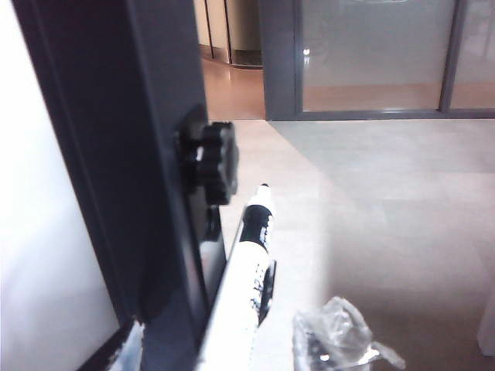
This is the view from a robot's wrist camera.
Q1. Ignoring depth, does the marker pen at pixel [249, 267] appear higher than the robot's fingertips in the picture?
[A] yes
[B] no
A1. [A]

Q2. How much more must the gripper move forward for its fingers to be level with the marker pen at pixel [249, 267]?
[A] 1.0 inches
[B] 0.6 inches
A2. [A]

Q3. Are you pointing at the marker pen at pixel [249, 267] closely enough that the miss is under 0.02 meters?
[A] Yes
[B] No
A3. [A]

